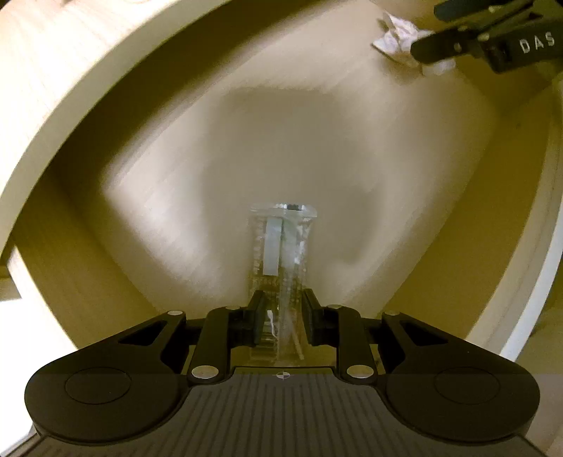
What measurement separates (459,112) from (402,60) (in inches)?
2.98

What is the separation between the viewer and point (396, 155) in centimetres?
18.6

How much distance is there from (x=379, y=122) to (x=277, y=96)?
0.08 meters

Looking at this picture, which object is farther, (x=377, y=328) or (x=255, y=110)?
(x=255, y=110)

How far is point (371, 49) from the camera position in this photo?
0.18m

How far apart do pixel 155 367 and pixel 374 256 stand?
16.2 centimetres

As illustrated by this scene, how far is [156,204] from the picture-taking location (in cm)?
16.9

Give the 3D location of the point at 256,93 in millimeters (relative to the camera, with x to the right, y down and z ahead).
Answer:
(-22, -108, 175)

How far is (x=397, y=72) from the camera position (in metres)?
0.19

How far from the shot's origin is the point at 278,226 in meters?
0.17

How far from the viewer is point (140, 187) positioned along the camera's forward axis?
16.7 cm

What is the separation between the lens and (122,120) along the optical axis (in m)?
0.17

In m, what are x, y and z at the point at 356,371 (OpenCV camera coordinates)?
(0.019, 0.036, 0.061)

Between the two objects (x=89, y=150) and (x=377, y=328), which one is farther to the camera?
(x=89, y=150)

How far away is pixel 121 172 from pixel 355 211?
0.18 metres

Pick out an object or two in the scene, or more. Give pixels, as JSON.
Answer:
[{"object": "clear plastic packet", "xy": [281, 246]}]

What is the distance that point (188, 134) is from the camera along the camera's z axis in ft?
0.56
